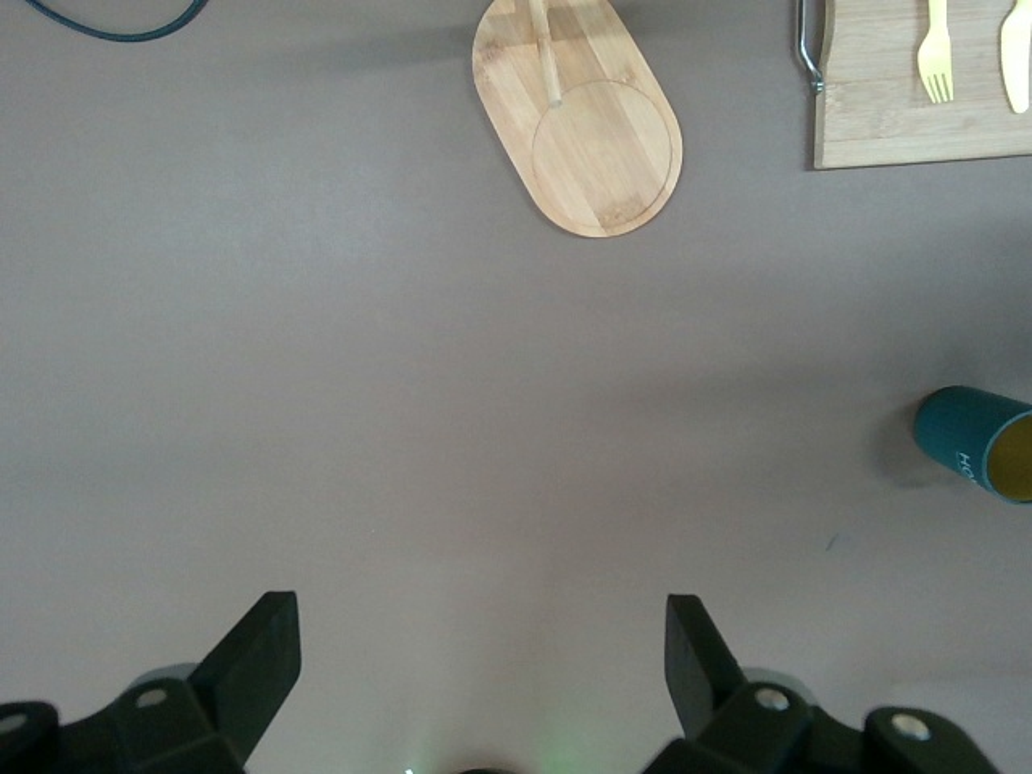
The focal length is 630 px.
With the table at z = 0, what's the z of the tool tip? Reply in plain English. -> The tool tip's height over the table is 431 mm.
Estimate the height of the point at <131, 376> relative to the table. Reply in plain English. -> Measured up from the table, the point at <131, 376> is at 0 mm.
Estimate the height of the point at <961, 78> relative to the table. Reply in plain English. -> The point at <961, 78> is 17 mm above the table.
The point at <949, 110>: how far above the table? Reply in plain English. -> Relative to the table, the height of the point at <949, 110> is 17 mm.
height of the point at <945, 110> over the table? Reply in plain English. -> The point at <945, 110> is 17 mm above the table.
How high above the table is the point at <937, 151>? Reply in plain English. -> The point at <937, 151> is 16 mm above the table.
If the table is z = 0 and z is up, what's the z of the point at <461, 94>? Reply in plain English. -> Relative to the table, the height of the point at <461, 94> is 0 mm.
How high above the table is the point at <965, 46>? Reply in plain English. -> The point at <965, 46> is 18 mm above the table.
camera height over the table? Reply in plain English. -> The lens's height over the table is 576 mm.
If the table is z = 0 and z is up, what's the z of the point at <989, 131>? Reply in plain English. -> The point at <989, 131> is 17 mm above the table.
